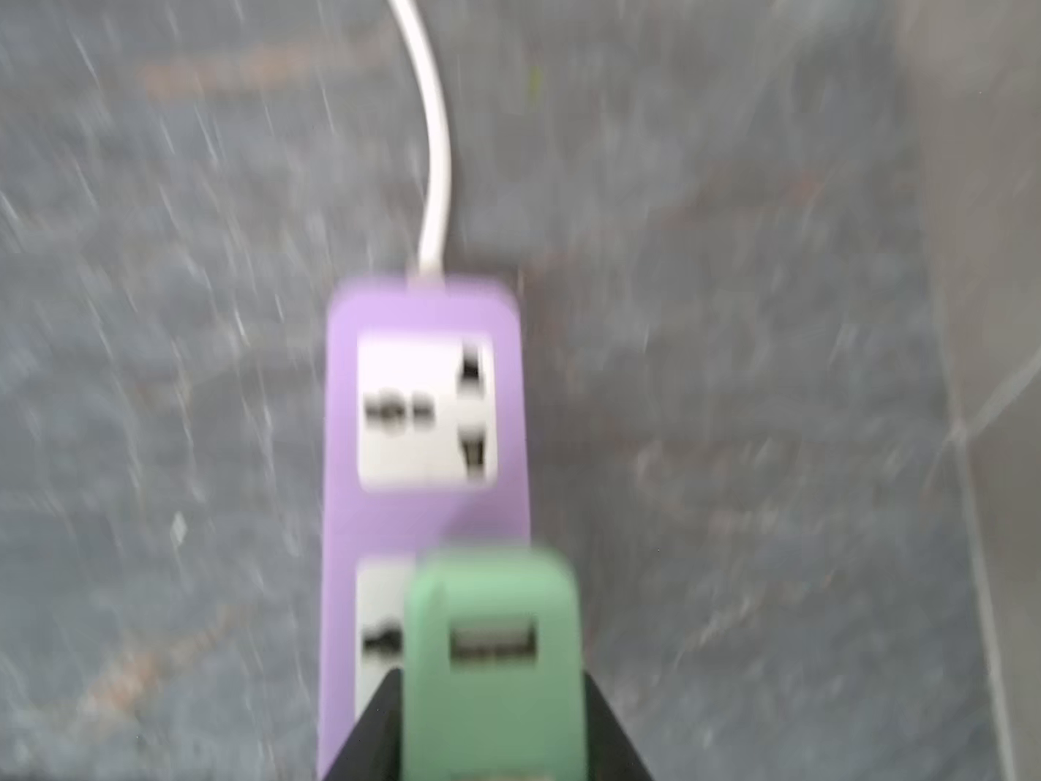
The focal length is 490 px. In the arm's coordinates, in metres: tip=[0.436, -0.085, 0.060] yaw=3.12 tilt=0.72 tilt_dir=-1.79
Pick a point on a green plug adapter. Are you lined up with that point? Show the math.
Green plug adapter: pixel (491, 656)
Spot straight below the gripper: (498, 693)
Gap right in the image: about -0.007 m
Gap up in the image: about 0.012 m
Image right, in the arm's axes = (cos(yaw), sin(yaw)) = (cos(3.12), sin(3.12)) = (-1.000, 0.022)
Image up, in the arm's axes = (-sin(yaw), cos(yaw)) = (-0.022, -1.000)
Move = gap right * image right + gap up * image up = -0.007 * (-1.000, 0.022) + 0.012 * (-0.022, -1.000) = (0.007, -0.012) m
Target = tip + move = (0.436, -0.085) + (0.007, -0.012) = (0.443, -0.097) m
Distance to move = sqrt(0.007^2 + (-0.012)^2) = 0.014 m
Lined up (within 0.02 m)? 0.014 < 0.02, so yes
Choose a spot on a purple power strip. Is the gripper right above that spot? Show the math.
Purple power strip: pixel (426, 413)
Spot straight below the gripper: (498, 693)
Gap right in the image: about -0.016 m
Gap up in the image: about 0.055 m
Image right, in the arm's axes = (cos(yaw), sin(yaw)) = (cos(3.12), sin(3.12)) = (-1.000, 0.022)
Image up, in the arm's axes = (-sin(yaw), cos(yaw)) = (-0.022, -1.000)
Move = gap right * image right + gap up * image up = -0.016 * (-1.000, 0.022) + 0.055 * (-0.022, -1.000) = (0.015, -0.055) m
Target = tip + move = (0.436, -0.085) + (0.015, -0.055) = (0.451, -0.140) m
Distance to move = sqrt(0.015^2 + (-0.055)^2) = 0.057 m
Lined up (within 0.02 m)? 0.057 >= 0.02, so no
